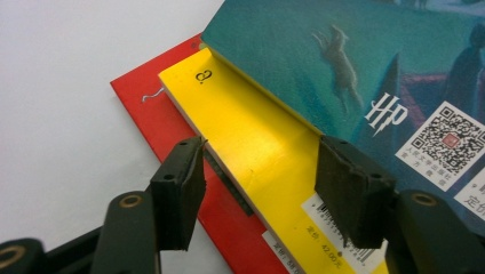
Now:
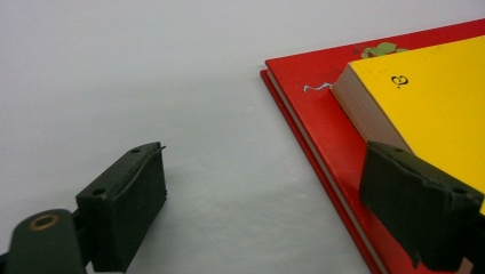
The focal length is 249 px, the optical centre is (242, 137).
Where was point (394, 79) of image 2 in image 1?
[198, 76]
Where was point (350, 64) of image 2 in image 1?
[159, 75]
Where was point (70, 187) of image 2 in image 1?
out of view
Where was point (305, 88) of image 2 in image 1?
[144, 98]
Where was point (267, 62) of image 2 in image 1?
[111, 83]
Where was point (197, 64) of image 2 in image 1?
[60, 101]
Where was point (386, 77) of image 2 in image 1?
[191, 76]
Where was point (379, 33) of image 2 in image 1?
hidden
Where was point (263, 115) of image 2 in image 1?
[120, 131]
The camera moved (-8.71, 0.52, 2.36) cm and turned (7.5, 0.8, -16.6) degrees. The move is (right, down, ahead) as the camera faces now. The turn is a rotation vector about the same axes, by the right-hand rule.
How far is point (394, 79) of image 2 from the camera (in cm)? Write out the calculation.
Match in image 1: (198, 76)
Lens distortion: small
Without the rotation = (198, 76) rotated by (-7.5, -0.8, 16.6) degrees = (210, 99)
Shift in x = 210 - 394 = -184 px
Pixels from centre = 210 - 242 = -32 px
Depth = (focal length * move right - pixels from centre * move ahead) / shift = (249 * (-8.71) - (-32) * 2.36) / (-184) = (-2168.79 - (-75.52)) / (-184) = -2093.27 / (-184) = 11.4 cm
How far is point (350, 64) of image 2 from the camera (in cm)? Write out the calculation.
Match in image 1: (159, 75)
Lens distortion: small
Without the rotation = (159, 75) rotated by (-7.5, -0.8, 16.6) degrees = (174, 87)
Shift in x = 174 - 350 = -176 px
Pixels from centre = 174 - 242 = -68 px
Depth = (focal length * move right - pixels from centre * move ahead) / shift = (249 * (-8.71) - (-68) * 2.36) / (-176) = (-2168.79 - (-160.48)) / (-176) = -2008.31 / (-176) = 11.4 cm
